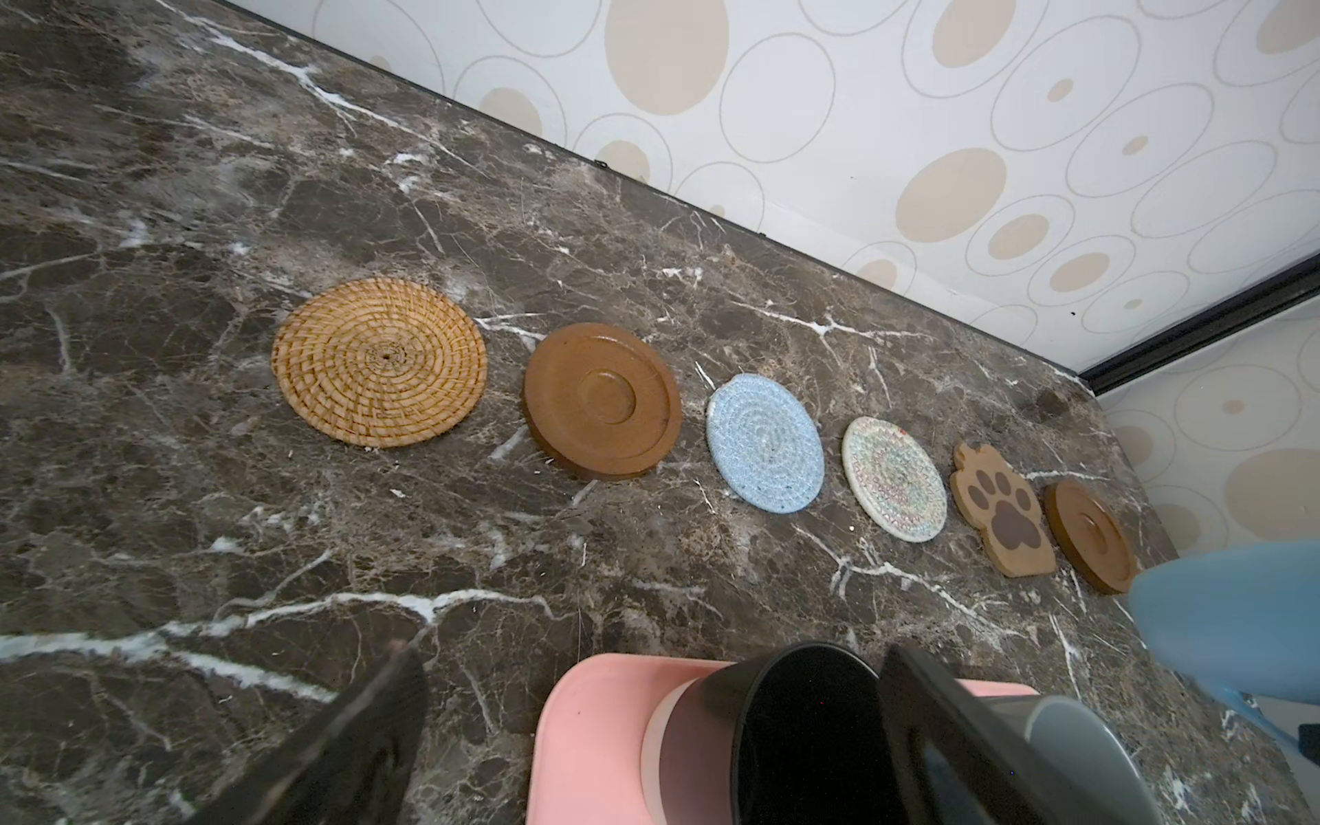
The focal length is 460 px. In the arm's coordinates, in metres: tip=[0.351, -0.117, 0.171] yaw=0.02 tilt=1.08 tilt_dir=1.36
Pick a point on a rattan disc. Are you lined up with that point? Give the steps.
Rattan disc: at (378, 359)
Spot straight below the gripper: (513, 710)
Offset right in the image: about -0.101 m
Offset up in the image: about 0.161 m
Image right, in the arm's axes = (cos(yaw), sin(yaw)) = (cos(0.02), sin(0.02)) = (1.000, 0.020)
Image up, in the arm's axes = (-sin(yaw), cos(yaw)) = (-0.020, 1.000)
Move = offset right * image right + offset up * image up = -0.101 * (1.000, 0.020) + 0.161 * (-0.020, 1.000) = (-0.104, 0.159) m
Goal = tip + move = (0.351, -0.117) + (-0.104, 0.159) = (0.247, 0.042) m
Distance to move = sqrt((-0.104)^2 + 0.159^2) = 0.190 m
Lined up (within 0.02 m)? 0.190 >= 0.02, so no
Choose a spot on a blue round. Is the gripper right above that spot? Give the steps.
Blue round: at (763, 436)
Spot straight below the gripper: (513, 710)
Offset right in the image: about 0.160 m
Offset up in the image: about 0.168 m
Image right, in the arm's axes = (cos(yaw), sin(yaw)) = (cos(0.02), sin(0.02)) = (1.000, 0.020)
Image up, in the arm's axes = (-sin(yaw), cos(yaw)) = (-0.020, 1.000)
Move = offset right * image right + offset up * image up = 0.160 * (1.000, 0.020) + 0.168 * (-0.020, 1.000) = (0.157, 0.171) m
Goal = tip + move = (0.351, -0.117) + (0.157, 0.171) = (0.508, 0.054) m
Distance to move = sqrt(0.157^2 + 0.171^2) = 0.232 m
Lined up (within 0.02 m)? 0.232 >= 0.02, so no
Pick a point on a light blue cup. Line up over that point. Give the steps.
Light blue cup: at (1189, 611)
Spot straight below the gripper: (513, 710)
Offset right in the image: about 0.369 m
Offset up in the image: about 0.044 m
Image right, in the arm's axes = (cos(yaw), sin(yaw)) = (cos(0.02), sin(0.02)) = (1.000, 0.020)
Image up, in the arm's axes = (-sin(yaw), cos(yaw)) = (-0.020, 1.000)
Move = offset right * image right + offset up * image up = 0.369 * (1.000, 0.020) + 0.044 * (-0.020, 1.000) = (0.368, 0.051) m
Goal = tip + move = (0.351, -0.117) + (0.368, 0.051) = (0.719, -0.066) m
Distance to move = sqrt(0.368^2 + 0.051^2) = 0.372 m
Already lined up (within 0.02 m)? 0.372 >= 0.02, so no
